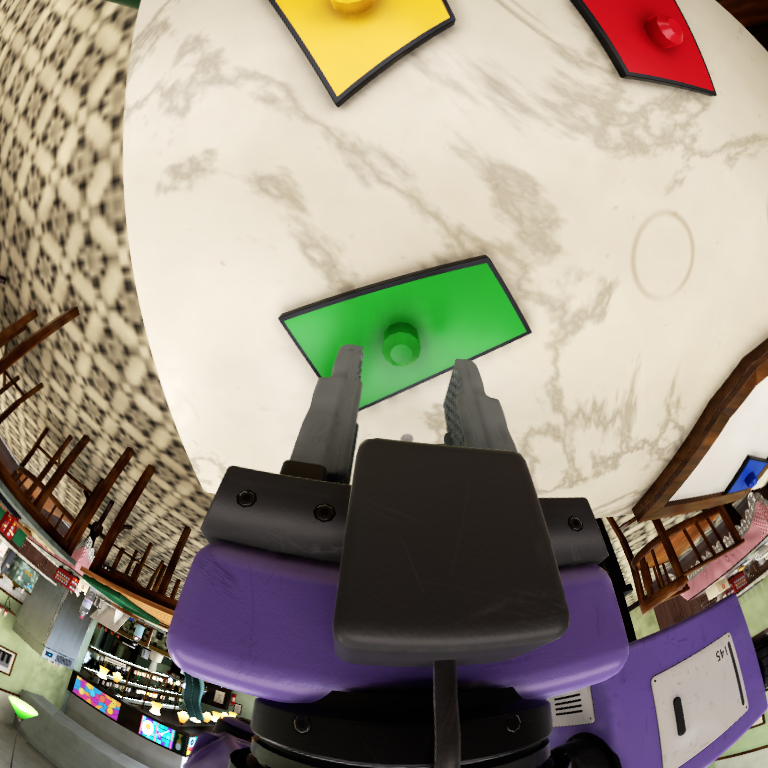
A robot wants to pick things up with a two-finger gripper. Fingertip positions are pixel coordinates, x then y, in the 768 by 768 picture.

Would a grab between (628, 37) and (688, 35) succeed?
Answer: Yes

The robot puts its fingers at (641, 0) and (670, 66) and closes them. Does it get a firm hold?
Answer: Yes

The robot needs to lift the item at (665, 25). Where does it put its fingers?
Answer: [[630, 29], [687, 41]]

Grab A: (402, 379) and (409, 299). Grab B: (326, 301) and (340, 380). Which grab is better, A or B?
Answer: A

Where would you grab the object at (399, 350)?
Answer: [[363, 340], [438, 342]]

